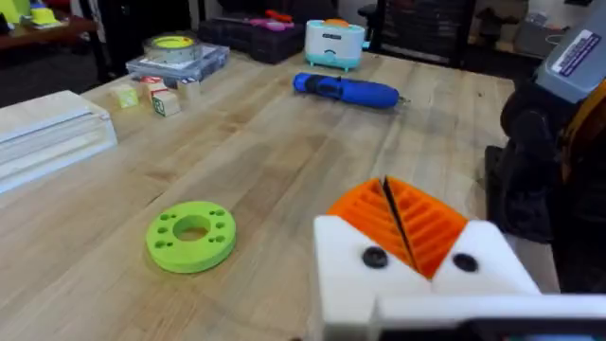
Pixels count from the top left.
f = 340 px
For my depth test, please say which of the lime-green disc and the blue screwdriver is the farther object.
blue screwdriver
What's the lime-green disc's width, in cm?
8.8
